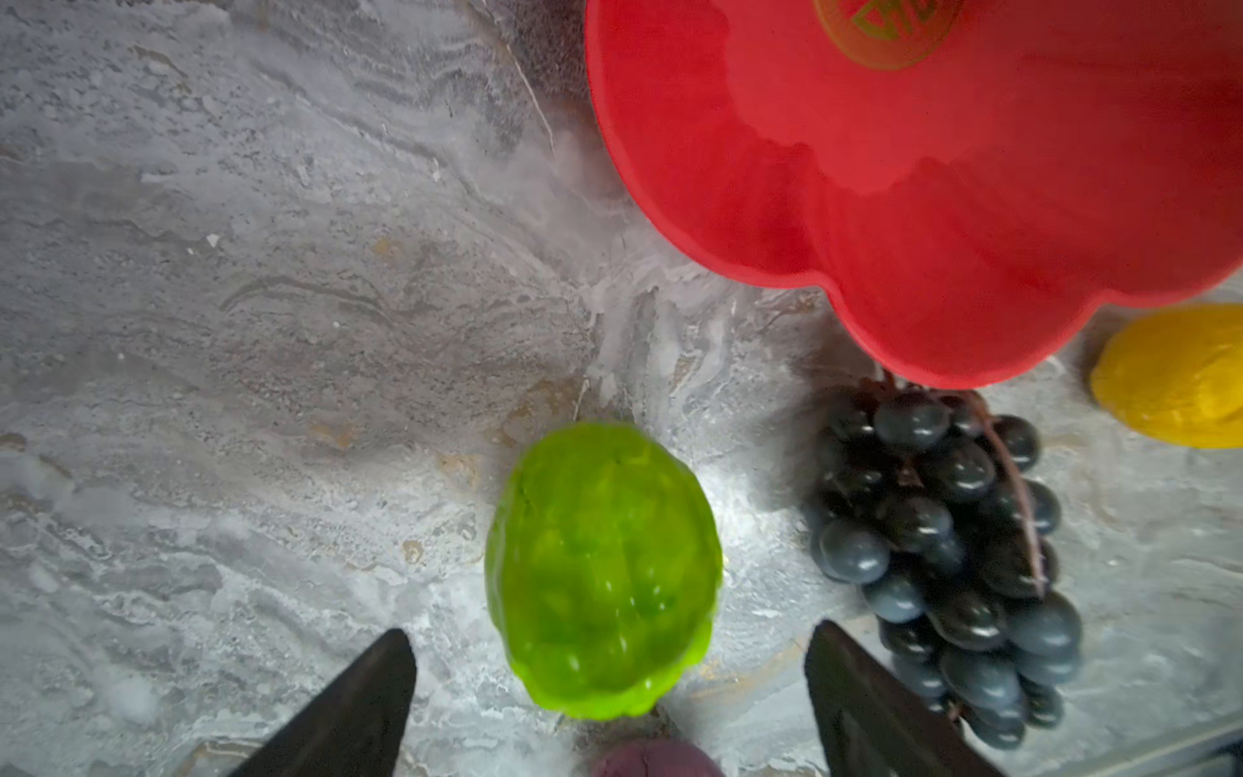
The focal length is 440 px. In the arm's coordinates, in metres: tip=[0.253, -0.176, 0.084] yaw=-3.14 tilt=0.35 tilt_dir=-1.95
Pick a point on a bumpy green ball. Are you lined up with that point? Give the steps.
Bumpy green ball: pixel (602, 562)
Spot straight below the gripper: (604, 641)
Offset right in the picture ≈ 0.000 m
Offset up in the picture ≈ 0.015 m
Picture right, in the arm's axes = (cos(yaw), sin(yaw)) = (cos(-3.14), sin(-3.14)) = (-1.000, -0.002)
Picture up, in the arm's axes = (-sin(yaw), cos(yaw)) = (0.002, -1.000)
Move = offset right × picture right + offset up × picture up = 0.000 × (-1.000, -0.002) + 0.015 × (0.002, -1.000) = (0.000, -0.015) m
Goal = tip + move = (0.253, -0.176) + (0.000, -0.015) = (0.253, -0.191) m
Distance to move = √(0.000² + (-0.015)²) = 0.015 m
Lined up (within 0.02 m)? 0.015 < 0.02, so yes
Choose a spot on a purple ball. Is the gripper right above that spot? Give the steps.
Purple ball: pixel (653, 751)
Spot straight below the gripper: (604, 641)
Offset right in the picture ≈ 0.028 m
Offset up in the picture ≈ -0.087 m
Picture right, in the arm's axes = (cos(yaw), sin(yaw)) = (cos(-3.14), sin(-3.14)) = (-1.000, -0.002)
Picture up, in the arm's axes = (-sin(yaw), cos(yaw)) = (0.002, -1.000)
Move = offset right × picture right + offset up × picture up = 0.028 × (-1.000, -0.002) + (-0.087) × (0.002, -1.000) = (-0.028, 0.087) m
Goal = tip + move = (0.253, -0.176) + (-0.028, 0.087) = (0.225, -0.089) m
Distance to move = √((-0.028)² + 0.087²) = 0.091 m
Lined up (within 0.02 m)? 0.091 ≥ 0.02, so no
